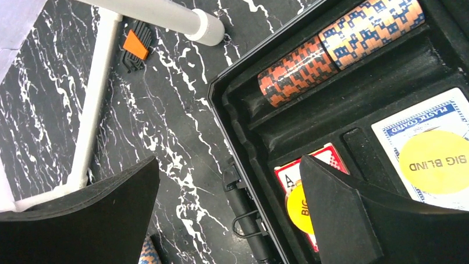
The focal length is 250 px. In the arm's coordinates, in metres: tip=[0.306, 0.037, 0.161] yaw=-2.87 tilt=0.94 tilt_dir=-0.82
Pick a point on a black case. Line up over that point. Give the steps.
Black case: pixel (425, 64)
Where the gripper would land: (298, 136)
Offset right in the image ≈ 0.107 m
Offset up in the image ≈ 0.066 m
Image right, in the arm's axes = (cos(yaw), sin(yaw)) = (cos(-2.87), sin(-2.87)) = (-0.963, -0.268)
Image up, in the arm's axes = (-sin(yaw), cos(yaw)) = (0.268, -0.963)
Move = offset right · image right + offset up · image up = 0.107 · (-0.963, -0.268) + 0.066 · (0.268, -0.963) = (-0.085, -0.092) m
Target = tip + move = (0.306, 0.037) + (-0.085, -0.092) = (0.221, -0.055) m
Length of the move = √((-0.085)² + (-0.092)²) = 0.125 m
Already lined up (within 0.02 m)? 0.125 ≥ 0.02, so no
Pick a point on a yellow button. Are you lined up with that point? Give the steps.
Yellow button: pixel (297, 207)
Where the gripper would land: (298, 136)
Offset right in the image ≈ 0.009 m
Offset up in the image ≈ -0.065 m
Image right, in the arm's axes = (cos(yaw), sin(yaw)) = (cos(-2.87), sin(-2.87)) = (-0.963, -0.268)
Image up, in the arm's axes = (-sin(yaw), cos(yaw)) = (0.268, -0.963)
Move = offset right · image right + offset up · image up = 0.009 · (-0.963, -0.268) + (-0.065) · (0.268, -0.963) = (-0.026, 0.060) m
Target = tip + move = (0.306, 0.037) + (-0.026, 0.060) = (0.280, 0.097) m
Length of the move = √((-0.026)² + 0.060²) = 0.065 m
Lined up (within 0.02 m)? 0.065 ≥ 0.02, so no
